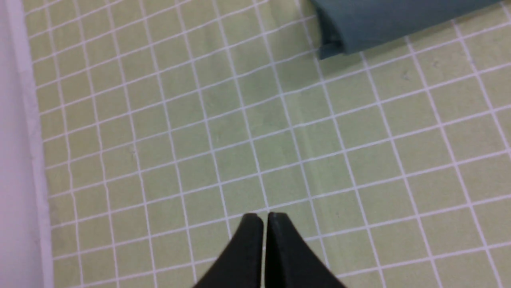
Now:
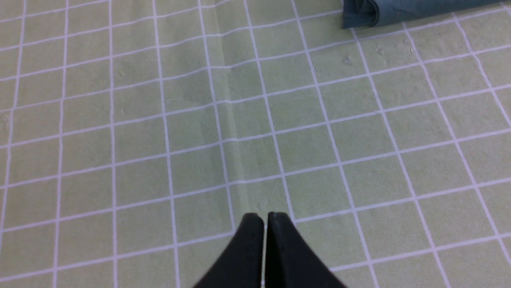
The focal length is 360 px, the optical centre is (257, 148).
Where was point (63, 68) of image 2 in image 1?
[163, 102]
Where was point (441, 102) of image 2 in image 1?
[498, 112]
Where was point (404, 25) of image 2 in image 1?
[463, 32]
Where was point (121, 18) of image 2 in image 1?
[201, 49]
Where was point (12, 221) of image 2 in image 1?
[155, 229]
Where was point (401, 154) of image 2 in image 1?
[458, 165]
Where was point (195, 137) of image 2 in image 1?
[278, 158]
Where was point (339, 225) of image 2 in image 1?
[405, 228]
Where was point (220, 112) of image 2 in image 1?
[297, 135]
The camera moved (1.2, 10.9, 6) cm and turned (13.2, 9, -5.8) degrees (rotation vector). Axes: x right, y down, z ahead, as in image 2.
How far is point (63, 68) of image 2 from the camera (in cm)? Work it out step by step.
Same point in image 1: (163, 102)
Lens distortion: small
Corrected for the turn = (163, 102) rotated by (-13.2, -9, 5.8) degrees = (101, 172)
Parallax in y = 172 − 68 = 104 px
Pixels from centre = 172 − 148 = 24 px
Depth = (focal length × move down − pixels from centre × move ahead) / parallax = (360 × 10.9 − 24 × 6) / 104 = (3924 − 144) / 104 = 3780 / 104 = 36.3 cm
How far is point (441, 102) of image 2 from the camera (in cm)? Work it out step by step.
Same point in image 1: (498, 112)
Lens distortion: small
Corrected for the turn = (498, 112) rotated by (-13.2, -9, 5.8) degrees = (423, 215)
Parallax in y = 215 − 102 = 113 px
Pixels from centre = 215 − 148 = 67 px
Depth = (focal length × move down − pixels from centre × move ahead) / parallax = (360 × 10.9 − 67 × 6) / 113 = (3924 − 402) / 113 = 3522 / 113 = 31.2 cm
